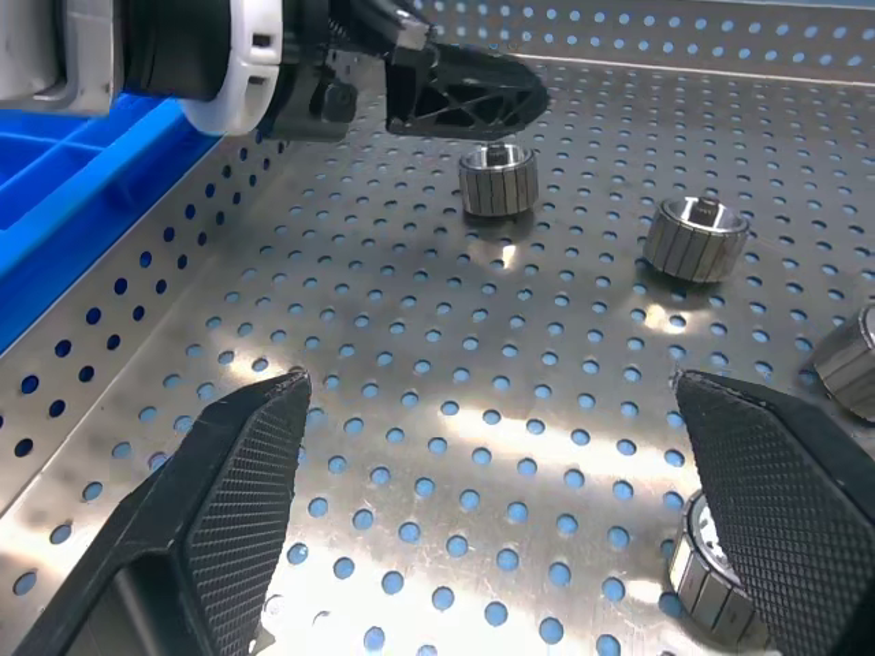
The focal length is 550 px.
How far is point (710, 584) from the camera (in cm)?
13.5
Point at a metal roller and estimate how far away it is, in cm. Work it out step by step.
Location: (697, 238)
Opposite edges: (653, 223), (740, 253)
Size in the image = sqrt((740 - 653)**2 + (253 - 223)**2) = 92 px
True size ~ 3.6 cm
Depth = focal length * true size / size in the image = 550 * 3.6 / 92 = 21.5 cm
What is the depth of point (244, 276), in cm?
25.2
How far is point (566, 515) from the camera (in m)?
0.174
